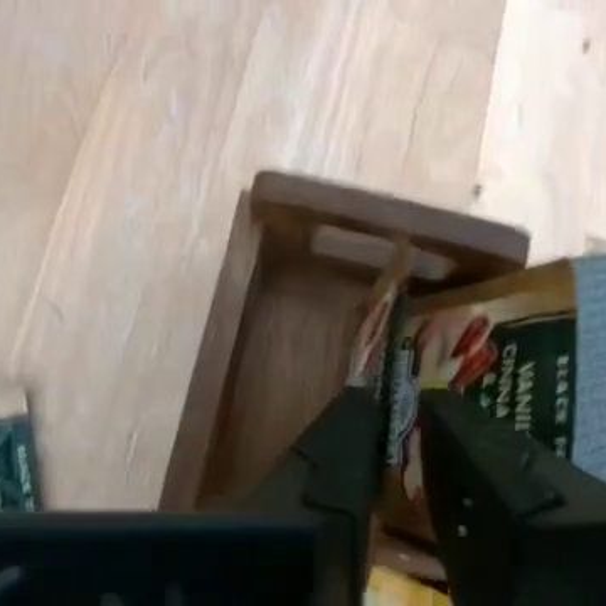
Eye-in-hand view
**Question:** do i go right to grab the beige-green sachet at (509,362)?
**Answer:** Yes.

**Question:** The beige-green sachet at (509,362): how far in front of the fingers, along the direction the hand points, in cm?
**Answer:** 2.0

